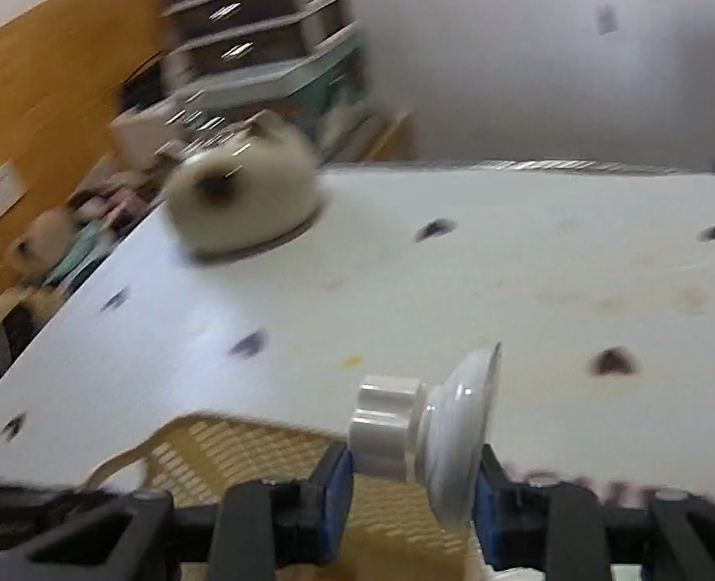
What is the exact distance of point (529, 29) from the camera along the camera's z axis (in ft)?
3.529

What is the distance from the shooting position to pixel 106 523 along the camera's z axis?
8.3cm

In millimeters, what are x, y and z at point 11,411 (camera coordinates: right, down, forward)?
(-359, 119, 521)

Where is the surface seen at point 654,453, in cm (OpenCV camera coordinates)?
(17.2, 9.5, 30.3)

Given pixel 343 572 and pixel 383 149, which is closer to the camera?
pixel 343 572

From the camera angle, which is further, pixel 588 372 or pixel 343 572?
pixel 588 372

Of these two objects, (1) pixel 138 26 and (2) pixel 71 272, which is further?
(1) pixel 138 26

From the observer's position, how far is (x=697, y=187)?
47.1 cm

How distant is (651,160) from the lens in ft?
3.682

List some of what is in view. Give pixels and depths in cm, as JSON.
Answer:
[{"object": "white suction cup", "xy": [457, 434], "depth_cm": 12.9}]

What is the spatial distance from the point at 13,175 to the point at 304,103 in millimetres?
652

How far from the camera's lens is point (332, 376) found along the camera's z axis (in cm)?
43.2

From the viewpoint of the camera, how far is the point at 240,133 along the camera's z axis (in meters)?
0.578

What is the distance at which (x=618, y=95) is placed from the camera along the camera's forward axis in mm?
1068

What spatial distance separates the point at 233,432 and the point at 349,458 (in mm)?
181

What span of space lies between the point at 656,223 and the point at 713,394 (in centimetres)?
18.7

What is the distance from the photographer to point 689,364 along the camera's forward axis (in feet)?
1.116

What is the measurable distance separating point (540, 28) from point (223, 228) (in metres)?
0.835
